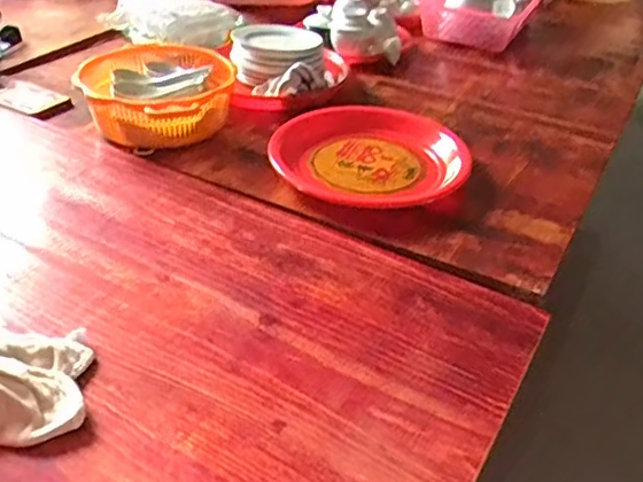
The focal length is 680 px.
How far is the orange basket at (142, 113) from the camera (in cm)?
96.3
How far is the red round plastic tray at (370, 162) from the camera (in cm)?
89.0
